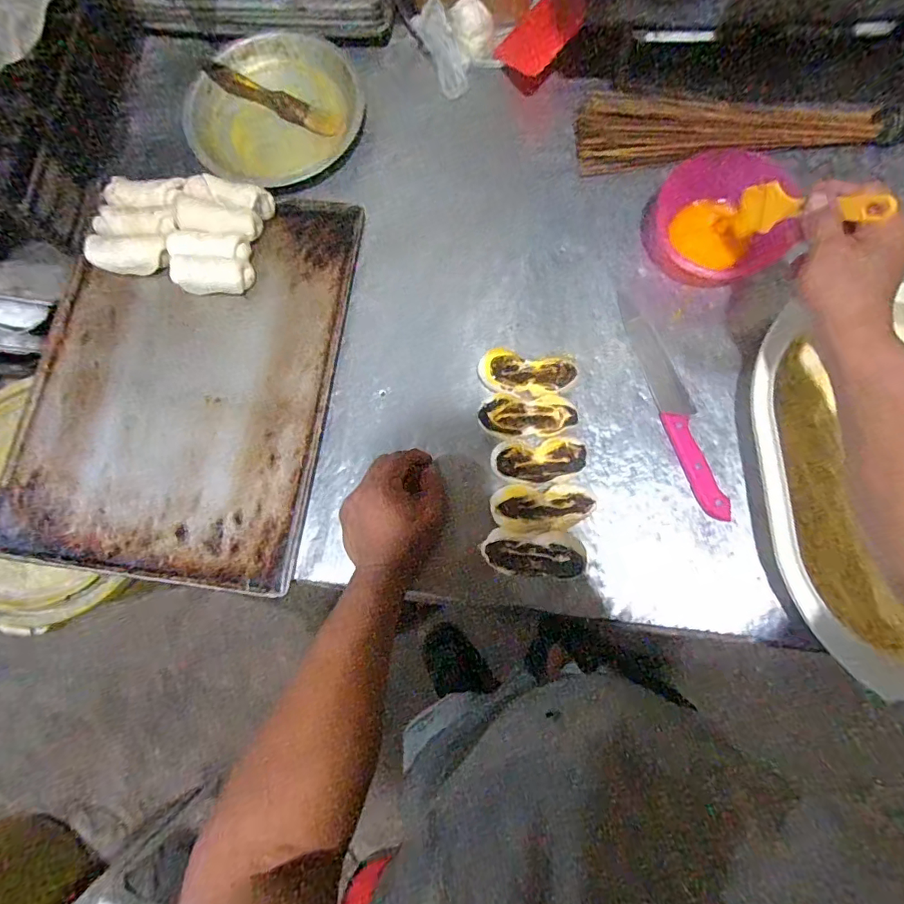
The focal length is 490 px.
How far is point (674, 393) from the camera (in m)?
0.512
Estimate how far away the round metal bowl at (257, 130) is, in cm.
59.7
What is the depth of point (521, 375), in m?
0.507
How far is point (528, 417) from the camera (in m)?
0.502
